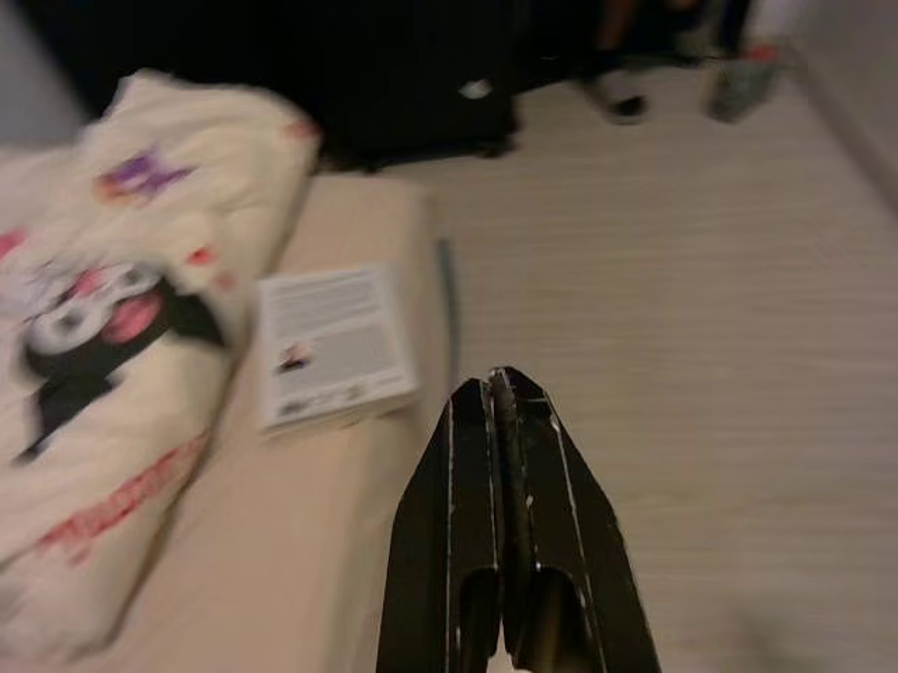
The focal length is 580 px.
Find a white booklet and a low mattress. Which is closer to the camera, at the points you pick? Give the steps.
White booklet: at (334, 345), depth: about 57.3 cm
Low mattress: at (268, 562), depth: about 43.5 cm
Compare the depths: 43.5 < 57.3
Closer: low mattress
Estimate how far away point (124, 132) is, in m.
0.775
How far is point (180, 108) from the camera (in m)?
0.794
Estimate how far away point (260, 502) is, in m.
0.474
